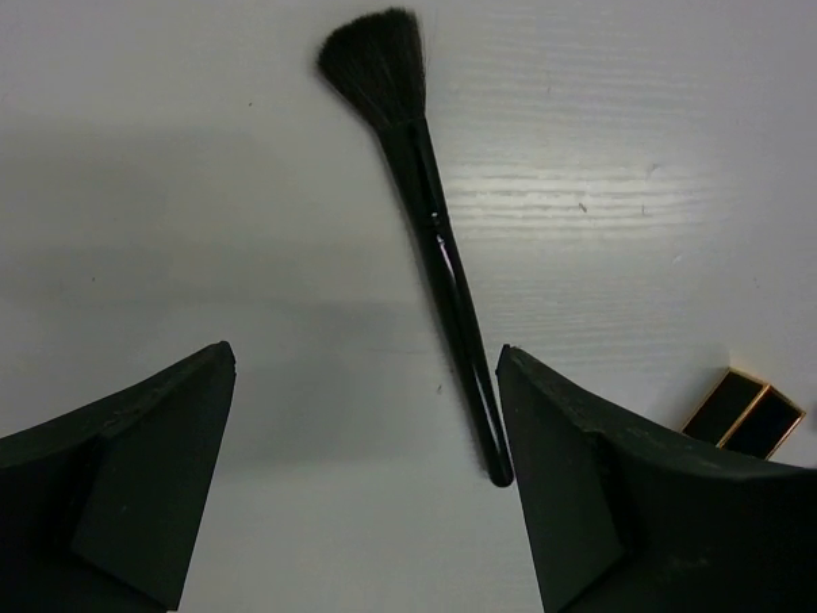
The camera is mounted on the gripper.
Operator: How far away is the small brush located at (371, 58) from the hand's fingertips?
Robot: 4.1in away.
